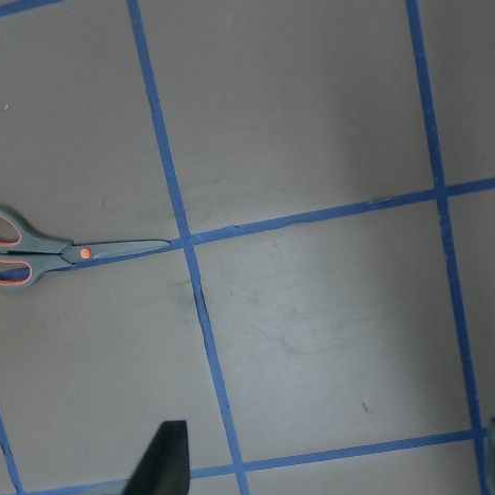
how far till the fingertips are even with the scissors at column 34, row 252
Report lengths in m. 0.321 metres.
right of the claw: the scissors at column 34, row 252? No.
